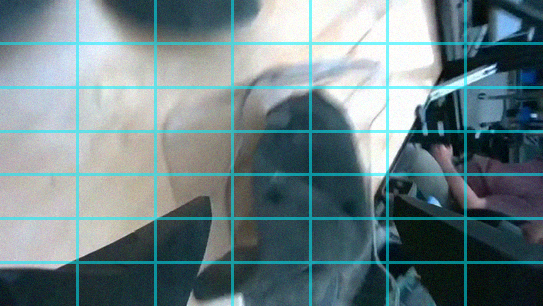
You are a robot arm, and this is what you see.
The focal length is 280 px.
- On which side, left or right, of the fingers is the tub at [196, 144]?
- left
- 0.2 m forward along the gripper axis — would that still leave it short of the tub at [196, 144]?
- no
